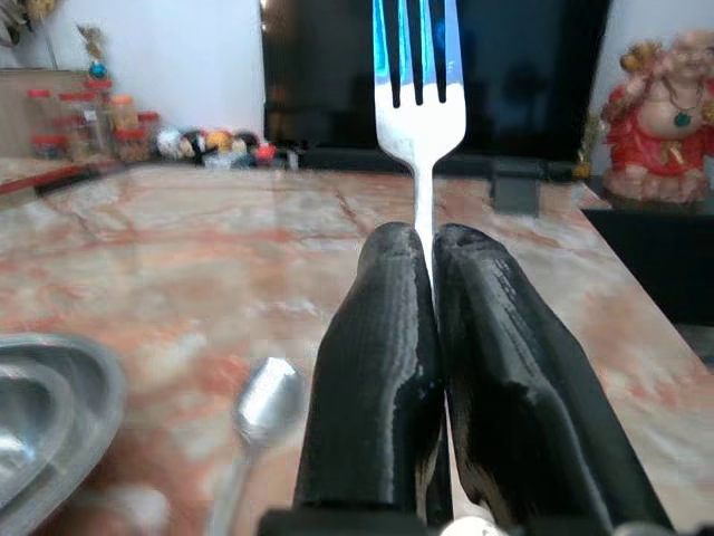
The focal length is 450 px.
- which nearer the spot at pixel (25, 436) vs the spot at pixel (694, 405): The spot at pixel (25, 436).
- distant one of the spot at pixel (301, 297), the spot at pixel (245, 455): The spot at pixel (301, 297).
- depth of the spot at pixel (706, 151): 120.8 cm.
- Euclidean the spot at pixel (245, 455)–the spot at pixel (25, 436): 11.1 cm.
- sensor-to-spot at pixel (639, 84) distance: 117.6 cm.
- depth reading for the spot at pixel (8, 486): 18.8 cm.
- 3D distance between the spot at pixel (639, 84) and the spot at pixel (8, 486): 145.0 cm.
